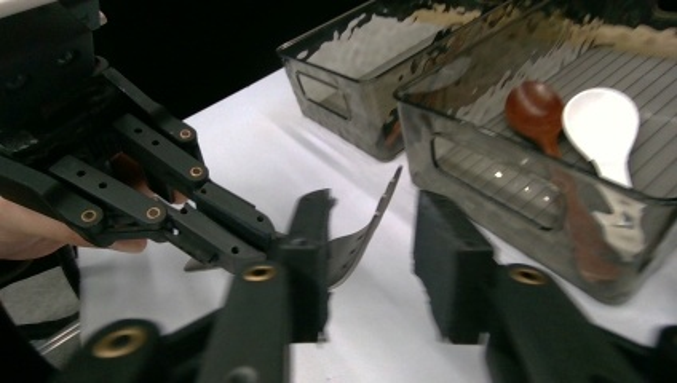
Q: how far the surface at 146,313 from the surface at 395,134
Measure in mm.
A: 234
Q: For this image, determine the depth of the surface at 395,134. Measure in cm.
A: 28.6
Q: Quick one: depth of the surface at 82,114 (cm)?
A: 15.0
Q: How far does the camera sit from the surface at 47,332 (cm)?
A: 114.6
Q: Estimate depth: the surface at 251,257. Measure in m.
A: 0.141
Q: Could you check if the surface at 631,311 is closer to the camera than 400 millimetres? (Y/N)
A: Y
